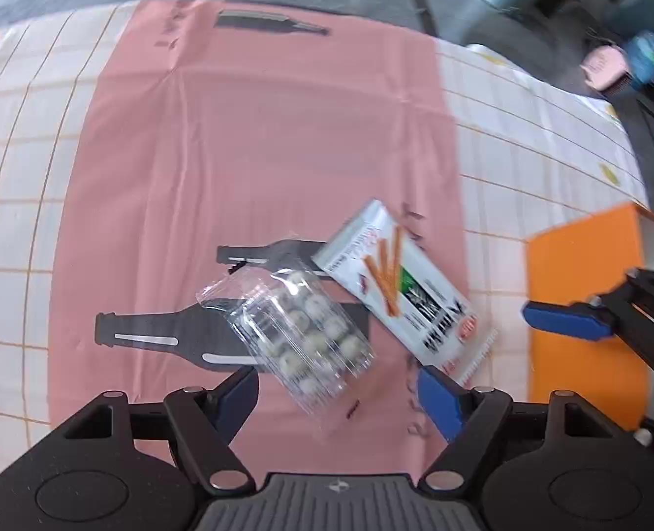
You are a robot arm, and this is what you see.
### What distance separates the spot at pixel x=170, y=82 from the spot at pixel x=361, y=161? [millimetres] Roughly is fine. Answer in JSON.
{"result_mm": 139}

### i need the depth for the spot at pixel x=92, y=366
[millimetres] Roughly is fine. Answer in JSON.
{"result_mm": 163}

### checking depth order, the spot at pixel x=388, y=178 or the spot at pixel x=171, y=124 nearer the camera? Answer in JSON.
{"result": "spot at pixel x=171, y=124"}

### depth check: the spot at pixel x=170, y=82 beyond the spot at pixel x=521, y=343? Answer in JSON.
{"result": false}

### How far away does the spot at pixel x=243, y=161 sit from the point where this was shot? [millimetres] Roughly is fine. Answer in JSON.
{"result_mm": 209}

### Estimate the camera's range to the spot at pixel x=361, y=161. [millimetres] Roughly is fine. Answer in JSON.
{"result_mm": 232}

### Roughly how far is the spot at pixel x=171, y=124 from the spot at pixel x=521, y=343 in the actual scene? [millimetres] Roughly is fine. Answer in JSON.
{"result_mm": 283}

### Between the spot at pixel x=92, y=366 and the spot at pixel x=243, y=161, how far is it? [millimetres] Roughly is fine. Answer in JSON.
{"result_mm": 145}

